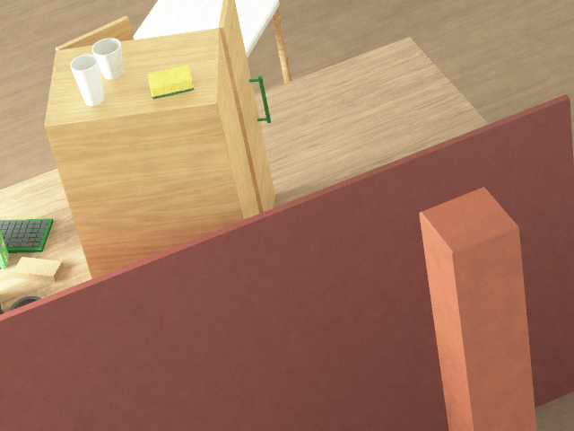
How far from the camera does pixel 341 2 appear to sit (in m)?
6.608

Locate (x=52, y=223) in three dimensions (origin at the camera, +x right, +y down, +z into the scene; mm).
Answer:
(-663, 22, 4782)

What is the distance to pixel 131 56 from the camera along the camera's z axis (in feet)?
13.436

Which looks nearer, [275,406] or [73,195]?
[73,195]

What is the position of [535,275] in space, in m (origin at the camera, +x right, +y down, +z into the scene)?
(0.669, 0.160, 4.547)

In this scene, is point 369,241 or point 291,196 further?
point 291,196

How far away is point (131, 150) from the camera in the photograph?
3978 millimetres

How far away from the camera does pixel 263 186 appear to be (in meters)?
4.540

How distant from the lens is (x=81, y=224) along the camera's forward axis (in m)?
4.123

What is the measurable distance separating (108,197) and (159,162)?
16.5cm

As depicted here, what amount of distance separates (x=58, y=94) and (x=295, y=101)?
3.866ft

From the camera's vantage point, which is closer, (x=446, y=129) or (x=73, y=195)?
(x=73, y=195)

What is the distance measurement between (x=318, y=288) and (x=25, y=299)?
82.2 cm

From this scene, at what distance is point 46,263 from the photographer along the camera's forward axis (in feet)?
15.167

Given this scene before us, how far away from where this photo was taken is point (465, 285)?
350.6 centimetres

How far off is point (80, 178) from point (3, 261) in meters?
0.717

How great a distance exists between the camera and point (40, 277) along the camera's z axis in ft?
15.089
